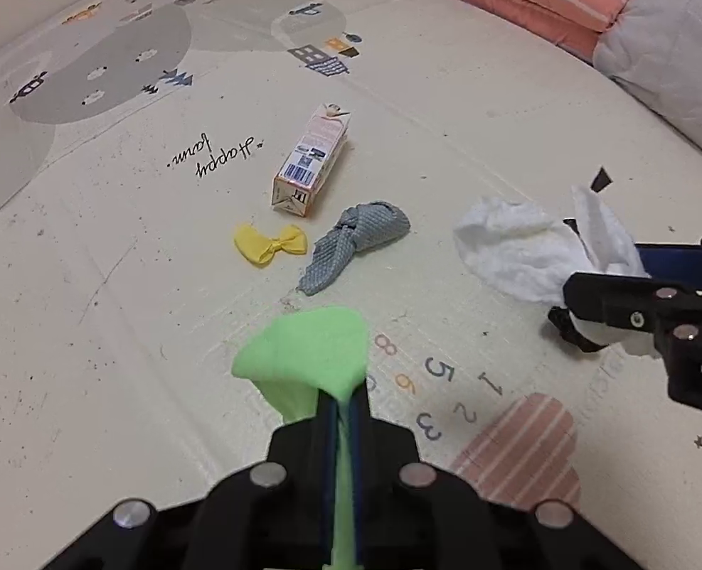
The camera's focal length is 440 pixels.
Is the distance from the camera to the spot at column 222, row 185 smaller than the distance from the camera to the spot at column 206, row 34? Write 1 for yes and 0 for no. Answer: 1
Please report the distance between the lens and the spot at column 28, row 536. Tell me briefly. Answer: 260 mm.
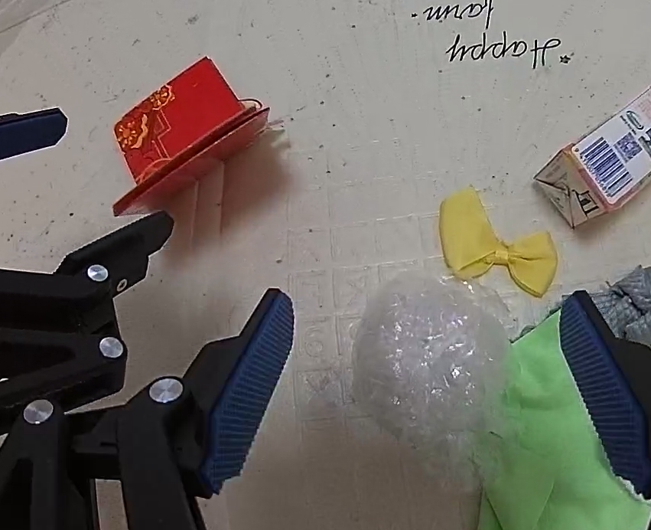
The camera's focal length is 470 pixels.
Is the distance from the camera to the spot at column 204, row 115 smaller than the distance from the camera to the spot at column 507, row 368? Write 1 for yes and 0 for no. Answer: 0
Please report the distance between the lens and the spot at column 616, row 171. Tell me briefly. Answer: 180 mm.
